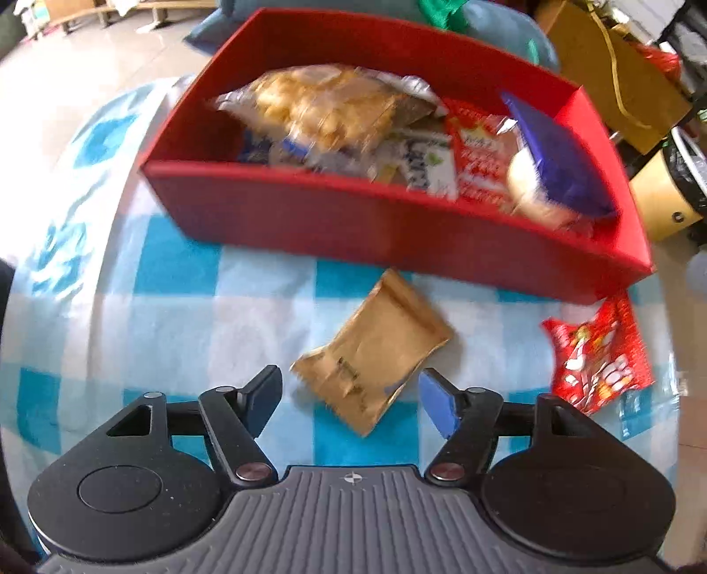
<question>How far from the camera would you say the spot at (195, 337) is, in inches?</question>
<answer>Around 6.3 in</answer>
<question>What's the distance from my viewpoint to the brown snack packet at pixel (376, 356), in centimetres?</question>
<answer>Around 15.2 cm</answer>
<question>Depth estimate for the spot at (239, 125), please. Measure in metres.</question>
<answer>Around 0.194 m</answer>
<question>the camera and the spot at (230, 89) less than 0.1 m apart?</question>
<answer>No</answer>
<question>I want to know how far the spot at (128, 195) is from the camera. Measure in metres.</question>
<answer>Around 0.180 m</answer>
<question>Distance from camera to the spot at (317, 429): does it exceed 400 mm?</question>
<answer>No</answer>
